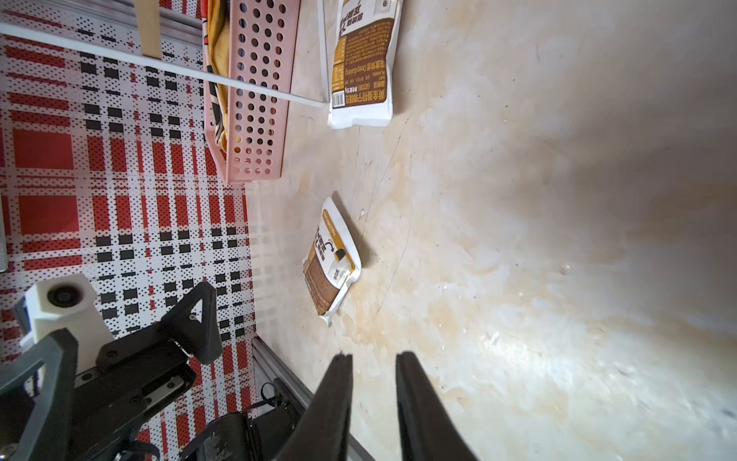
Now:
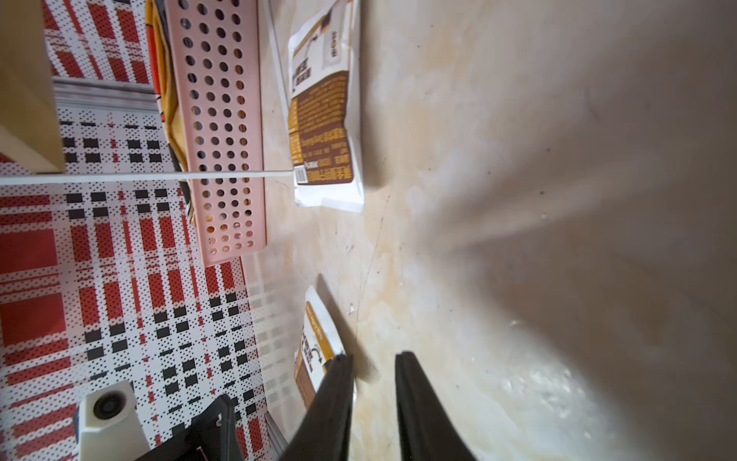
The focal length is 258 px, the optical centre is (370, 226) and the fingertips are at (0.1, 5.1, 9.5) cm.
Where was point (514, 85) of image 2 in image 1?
[501, 40]
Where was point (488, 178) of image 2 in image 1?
[478, 99]
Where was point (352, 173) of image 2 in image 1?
[385, 95]
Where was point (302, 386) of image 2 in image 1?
[311, 276]
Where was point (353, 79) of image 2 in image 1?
[396, 26]
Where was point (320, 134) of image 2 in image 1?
[364, 64]
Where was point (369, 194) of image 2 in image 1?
[393, 117]
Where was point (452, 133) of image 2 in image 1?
[459, 70]
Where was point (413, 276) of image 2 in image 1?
[417, 175]
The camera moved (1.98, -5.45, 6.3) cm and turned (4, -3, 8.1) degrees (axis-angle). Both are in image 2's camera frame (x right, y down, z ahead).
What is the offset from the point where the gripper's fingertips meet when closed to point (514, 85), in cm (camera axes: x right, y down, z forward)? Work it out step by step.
Match in image 1: (501, 40)
Lens distortion: small, but non-square pixels can throw off triangulation
Depth by eye ≈ 8.8 cm
Right of the camera ≈ 4.9 cm
Down from the camera ≈ -4.5 cm
Offset = (right, down, depth) - fingertips = (4.9, -4.5, 8.8) - (0.1, 5.1, 9.5) = (4.8, -9.6, -0.7) cm
Would the fingertips close on that exact spot? no
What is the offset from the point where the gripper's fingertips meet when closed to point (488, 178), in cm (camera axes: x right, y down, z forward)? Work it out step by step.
Match in image 1: (478, 99)
Lens distortion: small, but non-square pixels can throw off triangulation
Depth by eye ≈ 9.9 cm
Right of the camera ≈ 4.5 cm
Down from the camera ≈ -1.7 cm
Offset = (right, down, depth) - fingertips = (4.5, -1.7, 9.9) - (0.1, 5.1, 9.5) = (4.4, -6.8, 0.4) cm
Would the fingertips close on that exact spot? no
